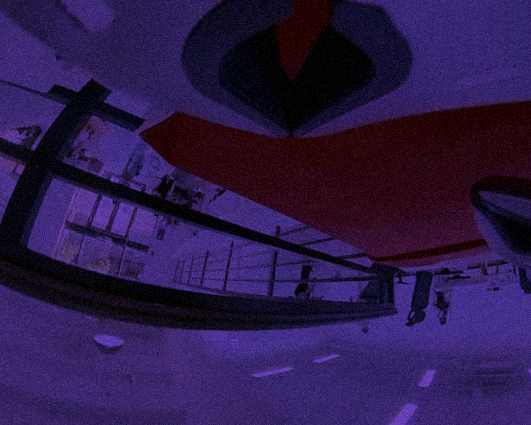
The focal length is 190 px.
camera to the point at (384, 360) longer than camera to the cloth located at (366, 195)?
yes

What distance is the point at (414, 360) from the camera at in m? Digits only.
3.7

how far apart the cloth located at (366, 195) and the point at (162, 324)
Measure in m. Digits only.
0.5

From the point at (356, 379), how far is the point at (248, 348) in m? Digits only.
3.8

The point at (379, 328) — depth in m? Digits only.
5.1

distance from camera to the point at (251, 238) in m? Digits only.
0.5

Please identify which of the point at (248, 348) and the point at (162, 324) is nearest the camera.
point at (162, 324)

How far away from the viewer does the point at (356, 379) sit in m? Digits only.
4.4

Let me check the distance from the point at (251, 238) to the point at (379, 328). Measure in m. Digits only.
7.1

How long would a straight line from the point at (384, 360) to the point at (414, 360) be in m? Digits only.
1.0

